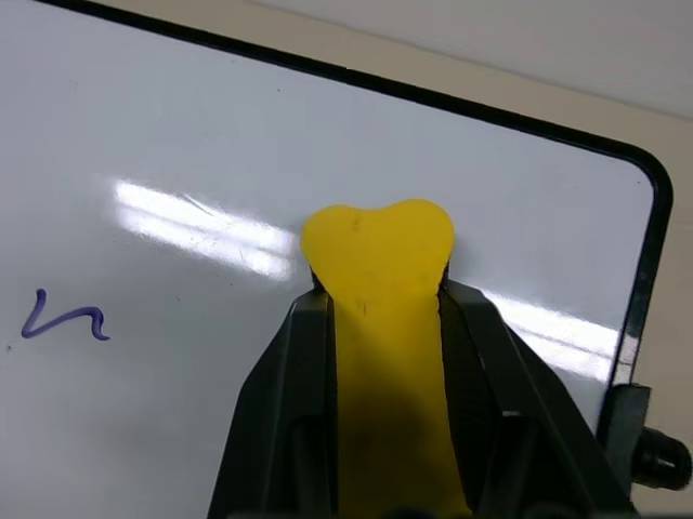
1. How far back from the lens is the spot at column 240, row 418?
around 2.5 inches
2. Depth reading at the spot at column 197, row 174?
around 4.8 inches
3. Need the closer of the spot at column 286, row 421 and the spot at column 322, row 38 to the camera.
the spot at column 286, row 421
4. So how far away from us is the spot at column 116, row 252 in this picture?
around 4.7 inches
5. Depth estimate for the spot at column 364, row 452, please.
around 3.5 inches
6. How far does the spot at column 526, row 412 lie from the point of view of this shot?
around 2.4 inches
